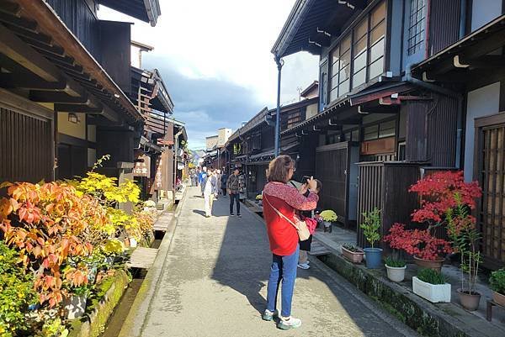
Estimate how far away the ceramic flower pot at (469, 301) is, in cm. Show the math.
Opposite edges: (458, 296), (481, 296)
Physical span ≈ 30.0 cm
Span in pixels = 481 − 458 = 23 px
Focal length ≈ 340 px
Depth = focal length × physical span ÷ span in pixels = 340 × 30.0 ÷ 23 = 443.5 cm
